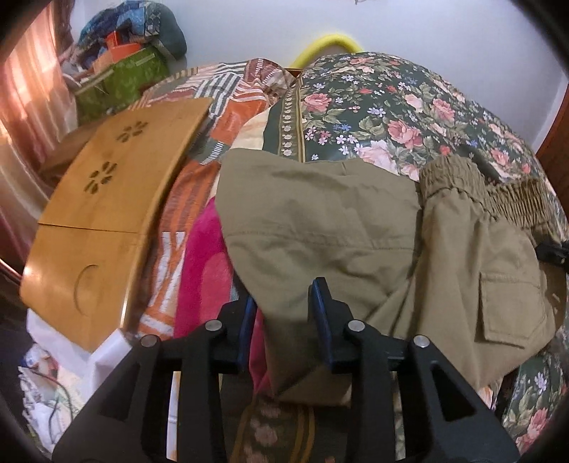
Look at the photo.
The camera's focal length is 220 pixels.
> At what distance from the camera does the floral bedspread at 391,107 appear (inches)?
Close to 11.5 in.
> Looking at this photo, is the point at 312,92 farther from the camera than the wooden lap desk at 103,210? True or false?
True.
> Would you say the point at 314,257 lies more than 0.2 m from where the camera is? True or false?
False.
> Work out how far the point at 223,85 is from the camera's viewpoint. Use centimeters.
51.2 cm from the camera.
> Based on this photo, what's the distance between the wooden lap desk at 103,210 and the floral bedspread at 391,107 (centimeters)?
About 48.0 cm.
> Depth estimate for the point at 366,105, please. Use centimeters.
Roughly 29.4 cm.
